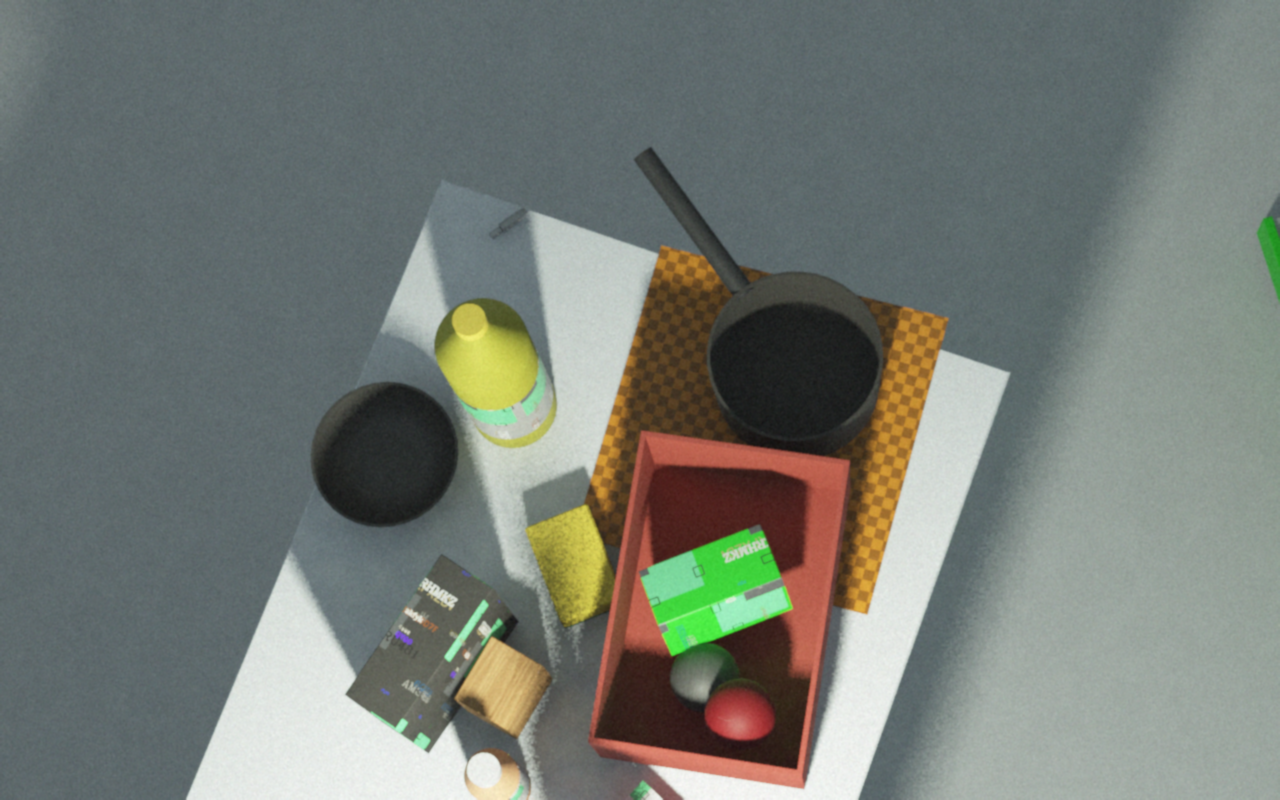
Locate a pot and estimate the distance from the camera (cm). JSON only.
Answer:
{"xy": [782, 345], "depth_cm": 261.9}

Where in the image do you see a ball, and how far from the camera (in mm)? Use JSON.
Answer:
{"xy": [740, 714], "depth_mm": 2425}

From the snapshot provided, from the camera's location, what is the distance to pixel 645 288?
2652 millimetres

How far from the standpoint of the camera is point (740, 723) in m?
2.42

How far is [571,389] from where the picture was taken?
263.1 centimetres

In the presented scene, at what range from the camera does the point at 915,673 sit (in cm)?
339.0

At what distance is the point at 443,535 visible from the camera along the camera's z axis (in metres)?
2.60

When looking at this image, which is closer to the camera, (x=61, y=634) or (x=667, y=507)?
(x=667, y=507)

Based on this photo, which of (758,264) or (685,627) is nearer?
(685,627)

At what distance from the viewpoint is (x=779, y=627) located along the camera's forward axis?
254.9cm

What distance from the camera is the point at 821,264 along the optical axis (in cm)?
353.9

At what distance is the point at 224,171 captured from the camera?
143.49 inches

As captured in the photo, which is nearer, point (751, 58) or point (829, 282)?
point (829, 282)

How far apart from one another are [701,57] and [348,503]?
123.7cm

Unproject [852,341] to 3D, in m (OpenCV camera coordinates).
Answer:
(0.213, -0.058, 2.614)

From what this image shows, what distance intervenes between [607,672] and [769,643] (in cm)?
18.3

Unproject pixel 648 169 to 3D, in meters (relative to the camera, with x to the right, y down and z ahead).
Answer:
(0.008, -0.225, 2.553)

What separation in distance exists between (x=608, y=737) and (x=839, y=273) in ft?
3.79

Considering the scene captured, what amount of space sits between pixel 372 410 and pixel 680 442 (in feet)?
1.11
